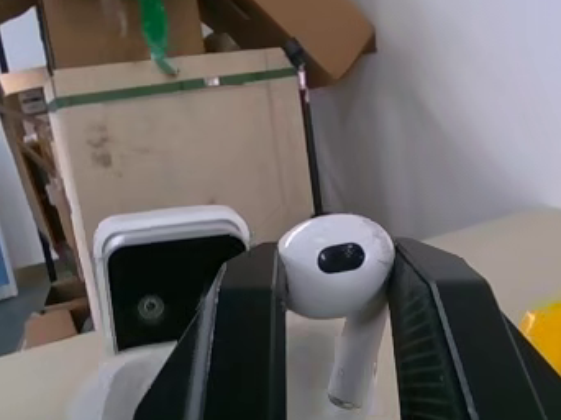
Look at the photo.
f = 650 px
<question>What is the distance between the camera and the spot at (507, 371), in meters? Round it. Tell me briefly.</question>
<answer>Around 0.07 m.</answer>
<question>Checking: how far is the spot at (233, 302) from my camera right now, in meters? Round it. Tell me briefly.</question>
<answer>0.07 m from the camera.</answer>
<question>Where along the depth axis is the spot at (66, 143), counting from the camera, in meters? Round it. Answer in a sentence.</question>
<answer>I'd estimate 0.95 m.</answer>
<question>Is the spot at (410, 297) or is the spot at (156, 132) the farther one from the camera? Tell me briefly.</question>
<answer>The spot at (156, 132), I'd say.</answer>
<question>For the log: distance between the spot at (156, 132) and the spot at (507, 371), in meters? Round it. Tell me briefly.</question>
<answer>Around 0.95 m.</answer>
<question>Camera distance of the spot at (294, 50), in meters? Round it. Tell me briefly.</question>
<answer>Maybe 1.04 m.</answer>
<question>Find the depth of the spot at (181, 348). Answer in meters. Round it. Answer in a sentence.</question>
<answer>The depth is 0.07 m.</answer>
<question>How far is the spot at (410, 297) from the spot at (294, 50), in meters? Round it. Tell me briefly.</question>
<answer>Best guess: 0.99 m.</answer>
